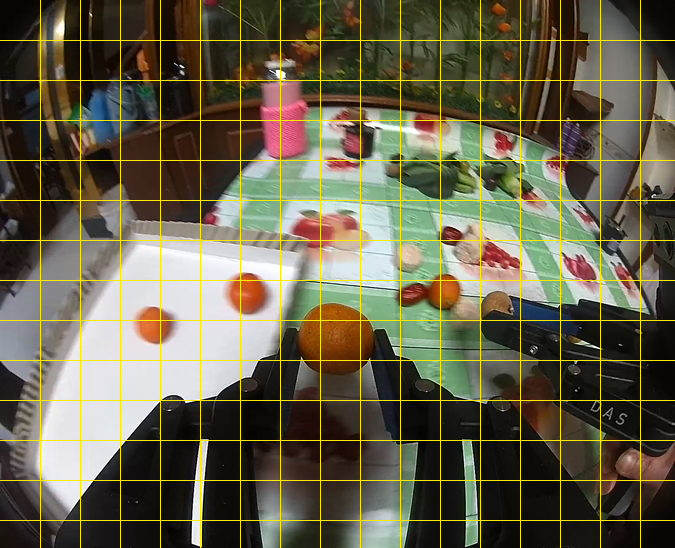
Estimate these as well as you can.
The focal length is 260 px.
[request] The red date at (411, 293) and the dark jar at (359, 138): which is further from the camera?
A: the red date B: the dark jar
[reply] B: the dark jar
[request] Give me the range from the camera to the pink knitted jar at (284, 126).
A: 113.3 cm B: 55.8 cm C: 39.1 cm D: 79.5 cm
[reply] C: 39.1 cm
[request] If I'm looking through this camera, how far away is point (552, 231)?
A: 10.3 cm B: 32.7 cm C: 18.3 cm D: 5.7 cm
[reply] B: 32.7 cm
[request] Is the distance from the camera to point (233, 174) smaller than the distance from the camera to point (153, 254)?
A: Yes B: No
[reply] B: No
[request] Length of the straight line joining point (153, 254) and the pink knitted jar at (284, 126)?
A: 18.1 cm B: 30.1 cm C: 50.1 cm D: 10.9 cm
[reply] B: 30.1 cm
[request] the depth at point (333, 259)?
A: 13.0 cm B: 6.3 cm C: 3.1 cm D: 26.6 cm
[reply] D: 26.6 cm
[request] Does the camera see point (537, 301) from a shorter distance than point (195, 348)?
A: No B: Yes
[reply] A: No
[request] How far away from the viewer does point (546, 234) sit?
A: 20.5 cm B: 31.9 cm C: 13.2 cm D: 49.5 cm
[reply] B: 31.9 cm
